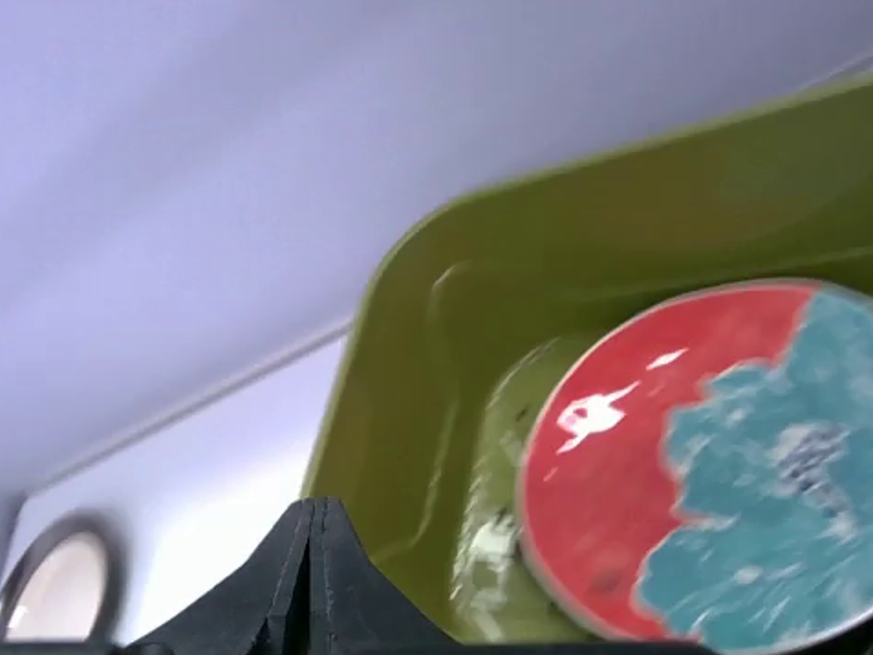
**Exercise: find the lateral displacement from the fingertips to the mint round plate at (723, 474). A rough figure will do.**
right by 20 cm

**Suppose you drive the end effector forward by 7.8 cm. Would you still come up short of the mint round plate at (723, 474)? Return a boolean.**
true

